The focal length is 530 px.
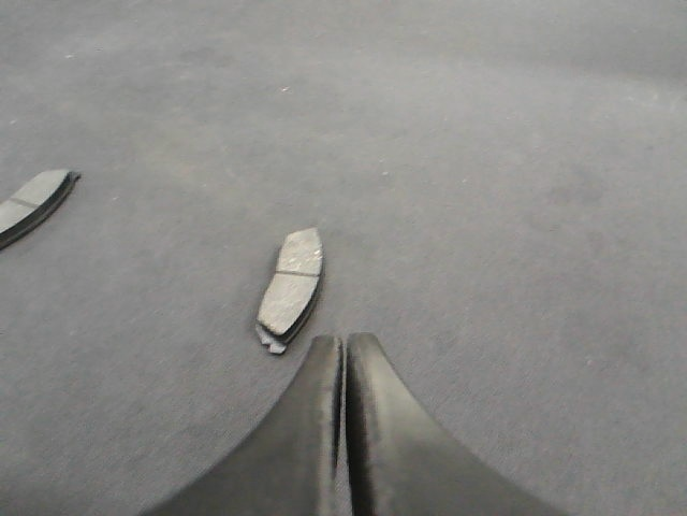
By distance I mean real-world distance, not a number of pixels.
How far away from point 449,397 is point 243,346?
139mm

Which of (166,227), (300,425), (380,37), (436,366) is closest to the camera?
(300,425)

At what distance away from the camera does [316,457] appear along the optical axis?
71 mm

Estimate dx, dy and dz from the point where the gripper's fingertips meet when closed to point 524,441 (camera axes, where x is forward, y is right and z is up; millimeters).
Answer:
(195, 107, -88)

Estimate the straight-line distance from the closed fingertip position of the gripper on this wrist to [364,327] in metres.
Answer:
0.253

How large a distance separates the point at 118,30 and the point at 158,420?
56.5 centimetres

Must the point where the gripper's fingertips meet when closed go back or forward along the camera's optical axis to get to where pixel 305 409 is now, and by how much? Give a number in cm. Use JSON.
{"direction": "back", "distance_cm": 3.6}

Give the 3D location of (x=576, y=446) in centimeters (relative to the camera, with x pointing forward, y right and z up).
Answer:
(31.2, 13.7, -12.0)

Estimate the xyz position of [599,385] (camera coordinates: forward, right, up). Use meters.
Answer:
(0.339, 0.163, -0.092)

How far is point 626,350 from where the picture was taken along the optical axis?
1.169ft

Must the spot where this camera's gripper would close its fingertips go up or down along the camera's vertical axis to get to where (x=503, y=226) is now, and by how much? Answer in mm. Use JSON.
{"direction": "up", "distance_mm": 42}

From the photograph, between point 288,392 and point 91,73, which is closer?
point 288,392

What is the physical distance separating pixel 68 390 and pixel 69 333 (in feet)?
0.148

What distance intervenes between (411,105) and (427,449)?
0.530 meters

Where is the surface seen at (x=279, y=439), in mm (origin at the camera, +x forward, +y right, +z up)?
(76, -9, -28)

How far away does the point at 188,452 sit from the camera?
12.31 inches

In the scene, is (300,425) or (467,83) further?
(467,83)

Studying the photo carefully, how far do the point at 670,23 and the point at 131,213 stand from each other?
2.378 ft

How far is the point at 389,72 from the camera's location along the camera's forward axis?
0.622 m

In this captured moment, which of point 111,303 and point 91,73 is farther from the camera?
point 91,73

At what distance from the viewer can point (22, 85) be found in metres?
0.600

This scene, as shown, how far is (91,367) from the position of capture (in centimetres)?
35.1

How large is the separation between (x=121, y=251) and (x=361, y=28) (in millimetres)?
449

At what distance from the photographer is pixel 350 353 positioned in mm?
107

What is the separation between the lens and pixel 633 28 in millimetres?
703

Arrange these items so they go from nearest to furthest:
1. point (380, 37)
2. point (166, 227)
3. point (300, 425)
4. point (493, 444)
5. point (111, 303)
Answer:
point (300, 425) < point (493, 444) < point (111, 303) < point (166, 227) < point (380, 37)

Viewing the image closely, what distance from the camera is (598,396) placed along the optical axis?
0.334 meters
